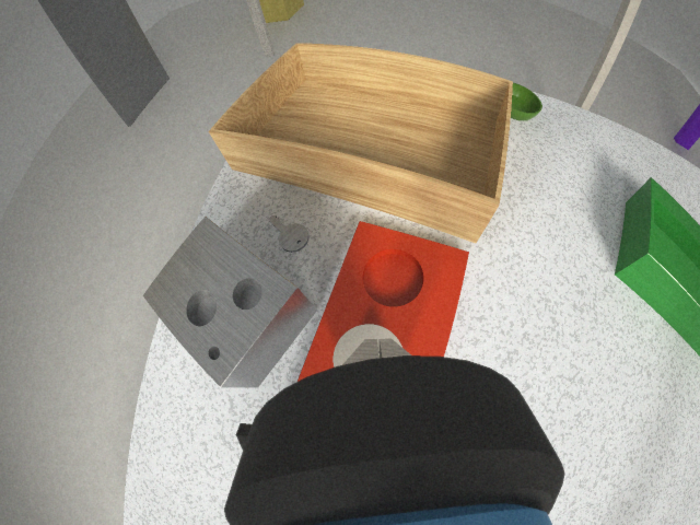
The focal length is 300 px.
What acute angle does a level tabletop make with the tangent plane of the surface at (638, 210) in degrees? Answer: 90 deg
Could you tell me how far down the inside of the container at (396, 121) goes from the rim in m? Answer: 0.058 metres
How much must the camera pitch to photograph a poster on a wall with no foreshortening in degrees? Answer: 67 deg
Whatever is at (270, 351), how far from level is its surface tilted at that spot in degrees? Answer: 90 deg
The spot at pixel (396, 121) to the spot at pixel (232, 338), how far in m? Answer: 0.277 metres
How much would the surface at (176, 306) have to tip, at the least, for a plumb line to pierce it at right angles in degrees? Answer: 0 deg
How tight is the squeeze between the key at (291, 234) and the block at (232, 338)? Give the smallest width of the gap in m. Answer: 0.026 metres
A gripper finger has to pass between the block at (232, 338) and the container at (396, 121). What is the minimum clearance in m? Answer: 0.082 metres
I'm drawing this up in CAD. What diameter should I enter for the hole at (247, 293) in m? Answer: 0.021 metres
